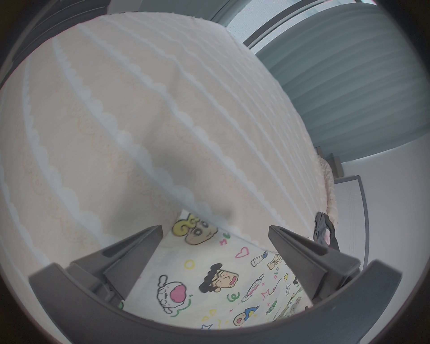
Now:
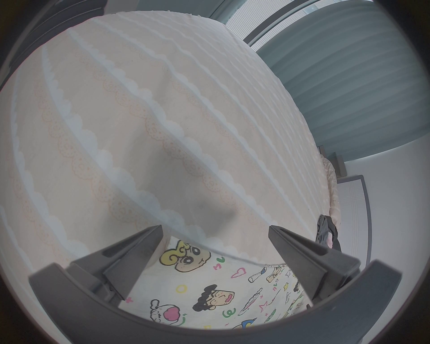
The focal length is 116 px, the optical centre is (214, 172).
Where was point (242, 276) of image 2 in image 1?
[245, 257]
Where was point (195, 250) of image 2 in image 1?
[204, 224]
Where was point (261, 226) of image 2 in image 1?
[261, 211]
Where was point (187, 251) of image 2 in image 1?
[197, 223]
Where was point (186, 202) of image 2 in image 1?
[195, 180]
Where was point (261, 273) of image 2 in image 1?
[262, 257]
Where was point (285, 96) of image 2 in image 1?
[283, 97]
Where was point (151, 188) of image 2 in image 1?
[165, 166]
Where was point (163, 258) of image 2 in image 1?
[175, 228]
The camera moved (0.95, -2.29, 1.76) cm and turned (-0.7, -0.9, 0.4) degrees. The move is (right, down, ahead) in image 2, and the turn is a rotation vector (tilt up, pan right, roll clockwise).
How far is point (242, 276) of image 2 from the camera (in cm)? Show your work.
In image 1: (245, 257)
Lens distortion: too large to triangulate
Depth: about 13.0 cm
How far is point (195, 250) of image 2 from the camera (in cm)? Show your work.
In image 1: (204, 224)
Lens distortion: too large to triangulate
Depth: about 9.8 cm
